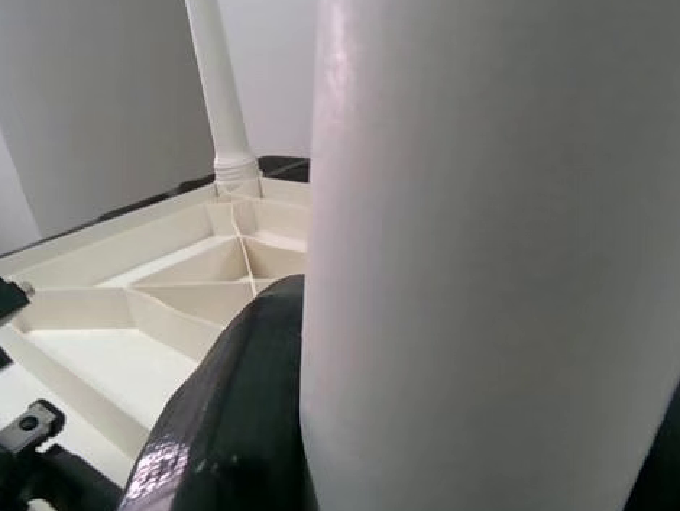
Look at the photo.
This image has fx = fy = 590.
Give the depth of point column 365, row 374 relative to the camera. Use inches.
2.0

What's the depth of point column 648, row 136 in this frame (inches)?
1.7

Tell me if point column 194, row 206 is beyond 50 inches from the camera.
No.

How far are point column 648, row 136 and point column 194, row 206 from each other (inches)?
17.8

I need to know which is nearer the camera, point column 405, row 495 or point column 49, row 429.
point column 405, row 495

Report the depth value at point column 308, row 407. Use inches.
2.3

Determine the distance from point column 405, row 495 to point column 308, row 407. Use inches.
0.5

